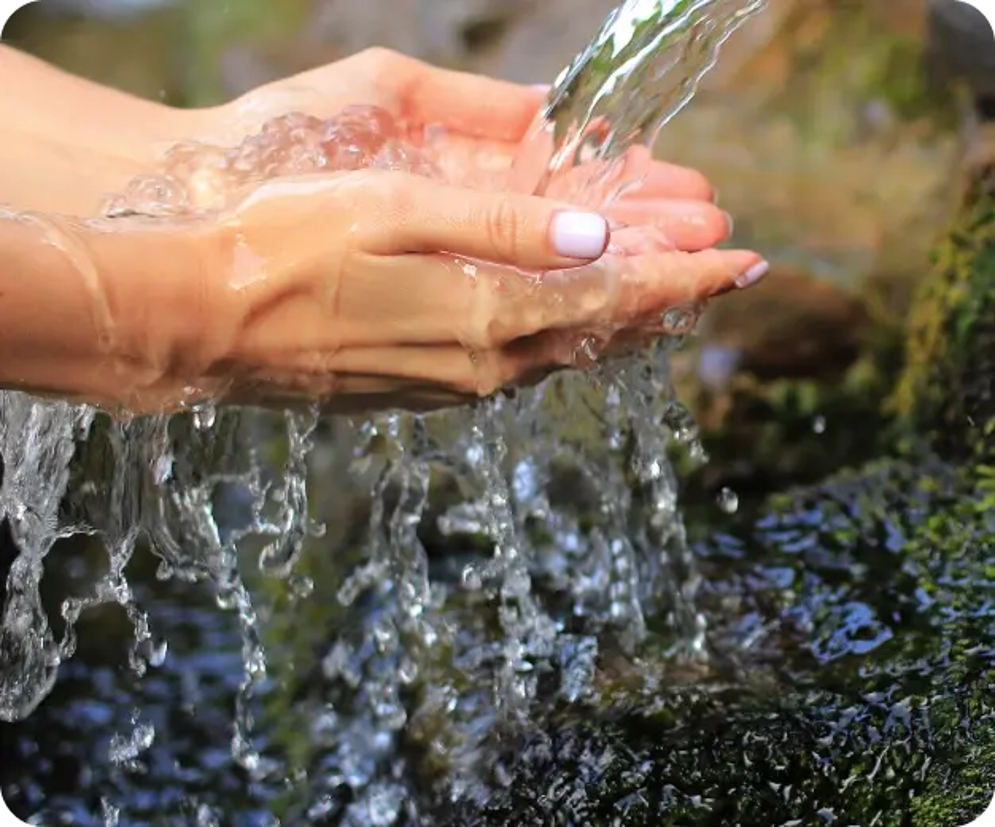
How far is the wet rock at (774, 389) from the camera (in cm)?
179.9
